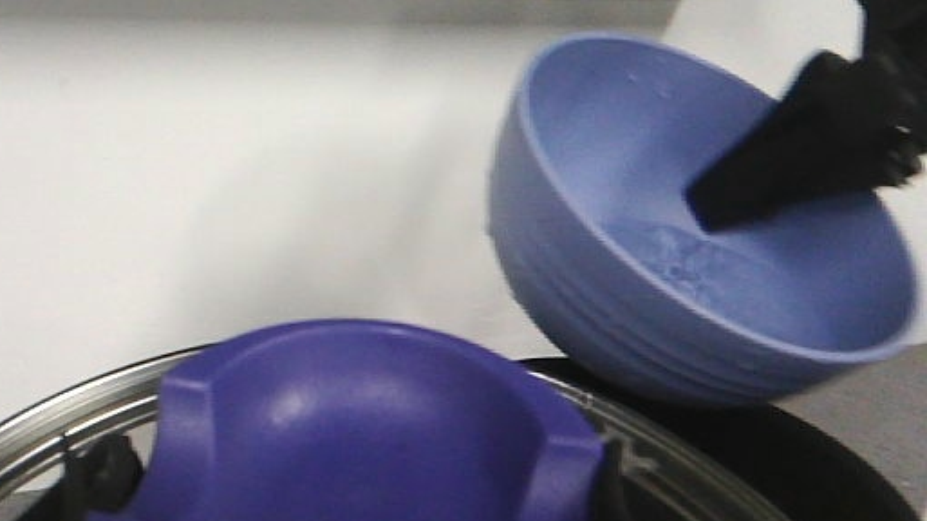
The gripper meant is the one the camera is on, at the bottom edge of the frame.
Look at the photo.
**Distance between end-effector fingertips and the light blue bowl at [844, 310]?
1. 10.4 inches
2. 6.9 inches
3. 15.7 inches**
1

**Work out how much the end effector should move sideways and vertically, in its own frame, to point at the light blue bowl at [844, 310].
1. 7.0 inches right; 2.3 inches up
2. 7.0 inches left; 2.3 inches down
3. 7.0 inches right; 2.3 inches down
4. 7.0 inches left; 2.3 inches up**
3

